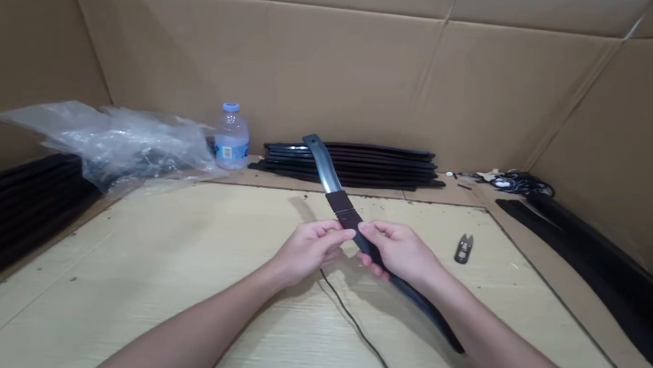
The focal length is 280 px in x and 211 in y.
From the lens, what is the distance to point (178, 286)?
38.6cm

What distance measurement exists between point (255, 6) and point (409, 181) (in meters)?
0.569

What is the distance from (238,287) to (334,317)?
0.126 metres

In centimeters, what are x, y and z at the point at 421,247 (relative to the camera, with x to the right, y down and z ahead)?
(10.6, 9.4, 31.9)

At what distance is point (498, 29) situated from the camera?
0.502 metres

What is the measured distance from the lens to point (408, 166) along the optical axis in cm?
65.4

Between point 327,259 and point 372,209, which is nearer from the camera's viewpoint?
point 327,259

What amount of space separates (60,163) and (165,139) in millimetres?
174

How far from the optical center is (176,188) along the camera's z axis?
1.921 feet

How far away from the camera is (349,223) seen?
14.69 inches

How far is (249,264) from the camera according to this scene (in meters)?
0.435

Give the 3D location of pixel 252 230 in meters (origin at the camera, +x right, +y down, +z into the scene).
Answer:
(-0.127, 0.104, 0.493)

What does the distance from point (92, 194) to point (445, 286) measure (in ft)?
1.952

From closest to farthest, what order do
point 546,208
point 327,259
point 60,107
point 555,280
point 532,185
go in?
point 327,259
point 555,280
point 60,107
point 546,208
point 532,185

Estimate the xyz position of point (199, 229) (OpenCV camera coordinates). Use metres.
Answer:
(-0.213, 0.100, 0.486)

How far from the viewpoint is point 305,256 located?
1.123 ft

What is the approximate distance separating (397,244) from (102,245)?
1.407 feet

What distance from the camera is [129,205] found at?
0.524m

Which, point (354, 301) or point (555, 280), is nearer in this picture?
point (354, 301)

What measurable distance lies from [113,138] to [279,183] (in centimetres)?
31.0

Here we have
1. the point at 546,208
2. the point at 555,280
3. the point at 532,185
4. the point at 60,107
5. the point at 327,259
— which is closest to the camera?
the point at 327,259

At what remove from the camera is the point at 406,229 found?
13.77 inches
